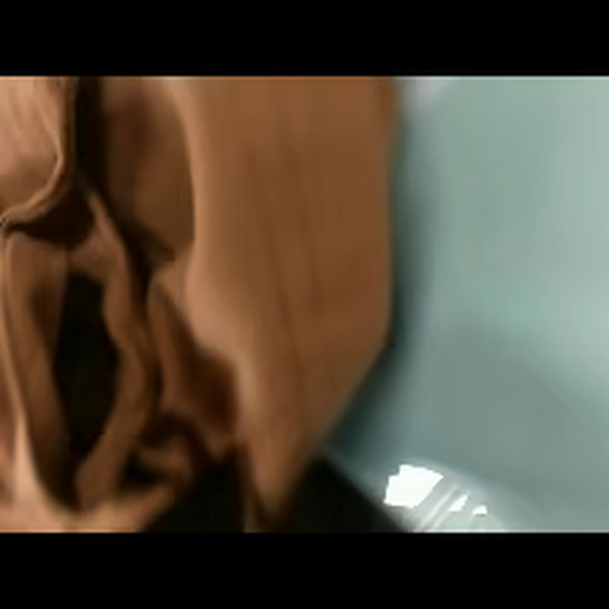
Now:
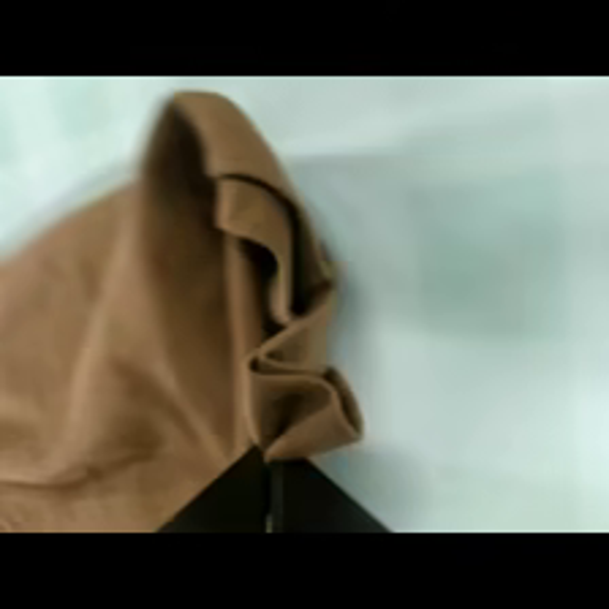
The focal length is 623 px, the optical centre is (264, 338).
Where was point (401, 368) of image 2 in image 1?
out of view
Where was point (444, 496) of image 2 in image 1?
out of view
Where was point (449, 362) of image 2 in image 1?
out of view
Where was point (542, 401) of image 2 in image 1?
out of view
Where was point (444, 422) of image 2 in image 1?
out of view
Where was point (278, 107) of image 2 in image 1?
out of view
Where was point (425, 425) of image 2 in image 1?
out of view
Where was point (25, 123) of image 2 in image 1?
out of view
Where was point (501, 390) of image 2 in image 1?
out of view
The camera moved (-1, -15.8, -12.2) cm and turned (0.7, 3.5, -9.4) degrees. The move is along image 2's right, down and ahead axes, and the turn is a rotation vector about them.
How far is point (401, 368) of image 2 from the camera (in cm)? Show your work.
In image 1: out of view, so can't triangulate
Estimated depth ≈ 19.3 cm
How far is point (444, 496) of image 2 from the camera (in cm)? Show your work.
In image 1: out of view, so can't triangulate
Estimated depth ≈ 19.8 cm
